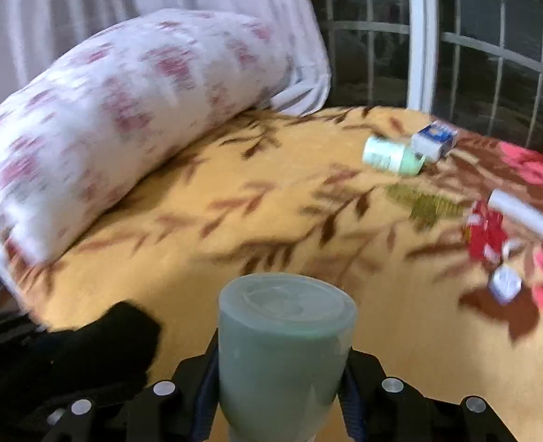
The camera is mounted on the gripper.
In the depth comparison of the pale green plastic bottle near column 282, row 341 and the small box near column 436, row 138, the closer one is the pale green plastic bottle.
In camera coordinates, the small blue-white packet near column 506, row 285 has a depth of 21.2 cm.
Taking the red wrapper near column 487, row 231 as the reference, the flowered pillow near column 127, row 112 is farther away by 10.1 cm.
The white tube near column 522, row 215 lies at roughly 27.7 cm from the camera.
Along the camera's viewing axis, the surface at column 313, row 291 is 9.0 cm out.
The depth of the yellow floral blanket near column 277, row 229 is 32.1 cm.
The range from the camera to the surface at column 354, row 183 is 37.8 cm.
